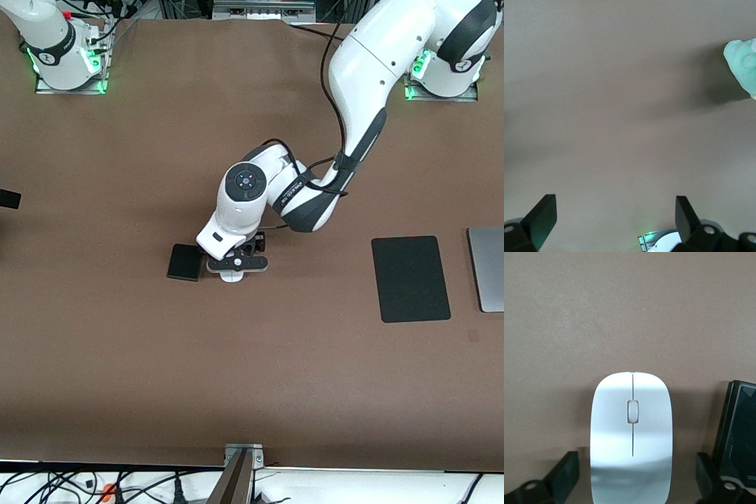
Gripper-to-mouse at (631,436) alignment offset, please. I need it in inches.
0.1 to the left, 1.0 up
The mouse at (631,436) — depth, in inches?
5.6
